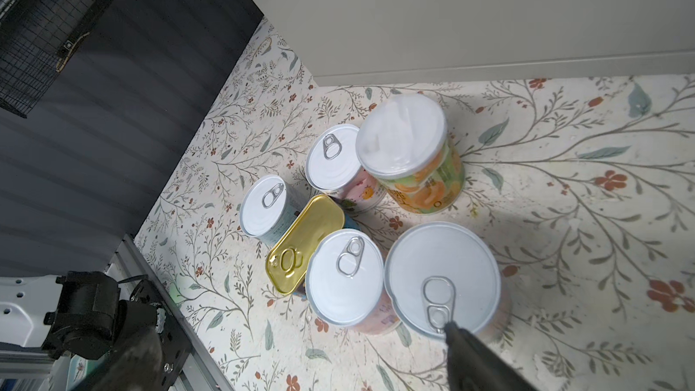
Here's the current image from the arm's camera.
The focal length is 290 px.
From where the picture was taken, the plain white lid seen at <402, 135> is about twenty-four centimetres away.
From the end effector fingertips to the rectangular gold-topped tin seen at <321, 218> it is twenty-one centimetres.
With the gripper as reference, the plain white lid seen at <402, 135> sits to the right.
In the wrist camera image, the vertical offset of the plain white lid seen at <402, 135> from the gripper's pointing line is one centimetre up.
